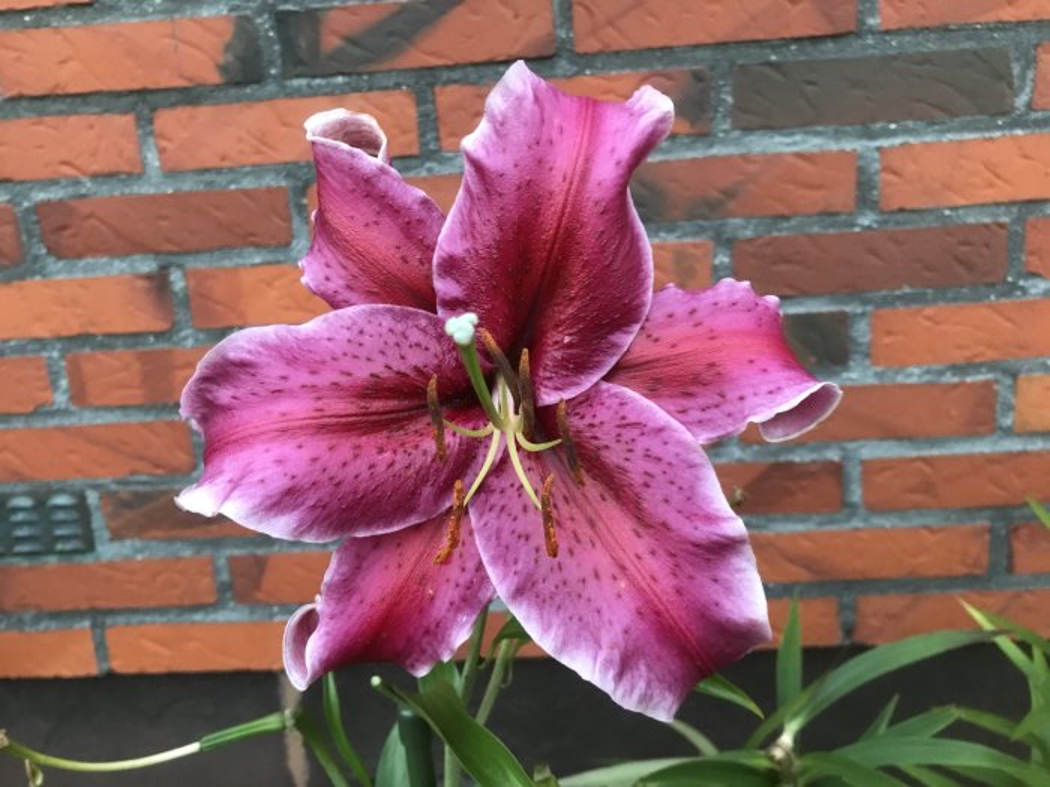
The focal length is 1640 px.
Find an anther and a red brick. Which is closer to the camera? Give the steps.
Anther: pixel (527, 394), depth ~ 54.6 cm
Red brick: pixel (875, 260), depth ~ 108.1 cm
Compare the depths: 54.6 < 108.1
Closer to the camera: anther
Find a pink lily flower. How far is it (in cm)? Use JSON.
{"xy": [512, 414], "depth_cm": 56.2}
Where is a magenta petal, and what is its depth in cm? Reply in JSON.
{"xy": [552, 228], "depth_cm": 54.6}
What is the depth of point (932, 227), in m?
1.071
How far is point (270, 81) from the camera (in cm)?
104.9
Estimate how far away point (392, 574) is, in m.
0.560
